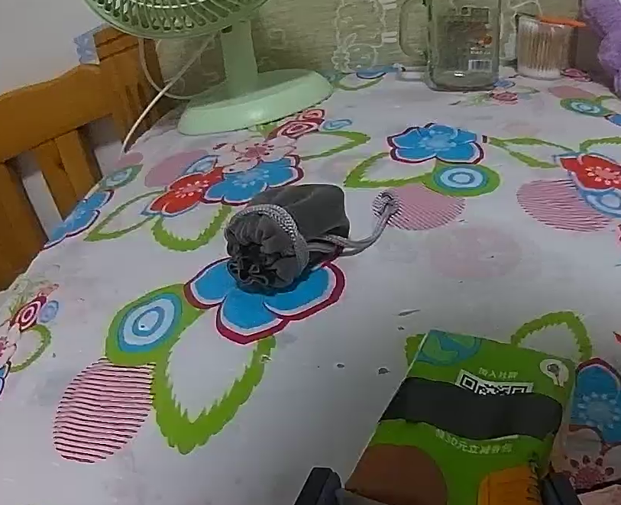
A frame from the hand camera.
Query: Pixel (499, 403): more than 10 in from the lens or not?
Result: Nope.
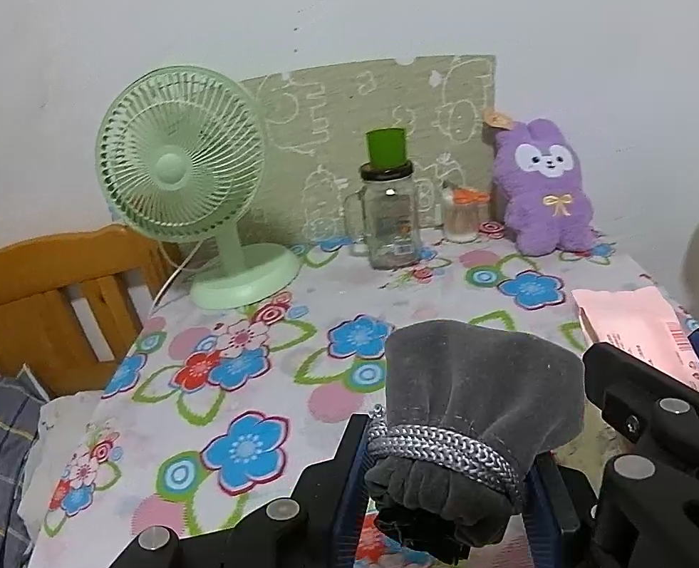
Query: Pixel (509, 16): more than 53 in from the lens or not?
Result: Nope.
